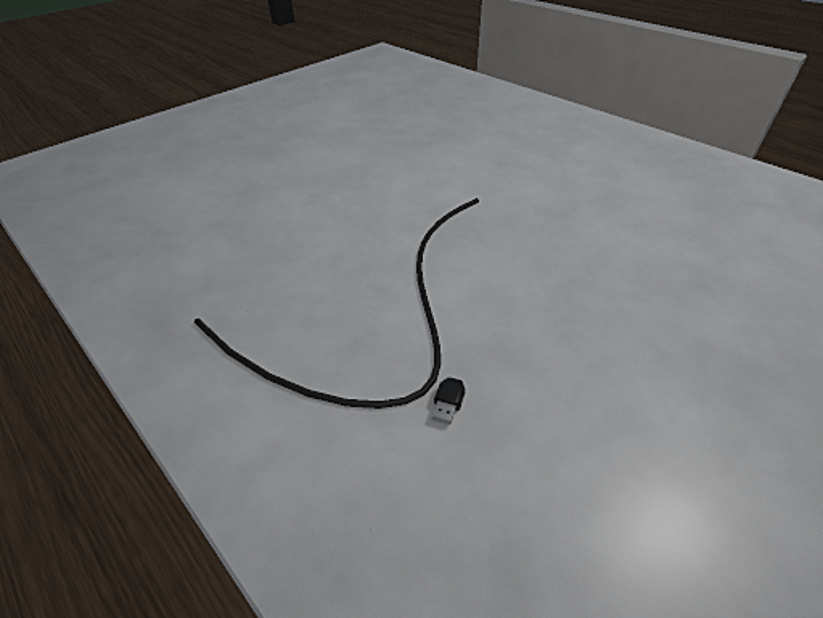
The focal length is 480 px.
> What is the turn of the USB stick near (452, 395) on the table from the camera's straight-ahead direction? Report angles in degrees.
20
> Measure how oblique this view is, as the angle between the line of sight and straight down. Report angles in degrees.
45
